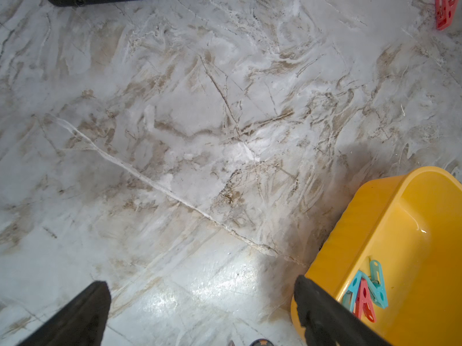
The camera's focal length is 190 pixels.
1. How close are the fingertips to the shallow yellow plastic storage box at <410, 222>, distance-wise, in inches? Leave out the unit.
13.7
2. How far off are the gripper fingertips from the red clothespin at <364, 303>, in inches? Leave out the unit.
10.9
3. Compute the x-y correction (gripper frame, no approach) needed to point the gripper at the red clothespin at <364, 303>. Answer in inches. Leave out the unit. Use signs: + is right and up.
[8.2, -6.3]
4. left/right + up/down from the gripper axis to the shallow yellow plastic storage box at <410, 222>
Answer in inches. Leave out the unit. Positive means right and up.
[11.7, -3.5]
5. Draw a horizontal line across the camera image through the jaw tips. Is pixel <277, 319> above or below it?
below
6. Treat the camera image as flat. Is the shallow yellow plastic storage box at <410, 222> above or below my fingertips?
above
